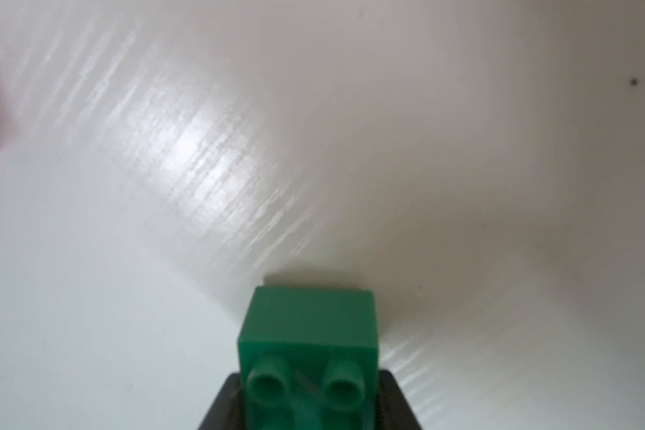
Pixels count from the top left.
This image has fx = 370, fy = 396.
<question>In this image, how far are the gripper's fingertips from the green brick at column 309, row 332?
(a) 4.6 centimeters
(b) 2.4 centimeters</question>
<answer>b</answer>
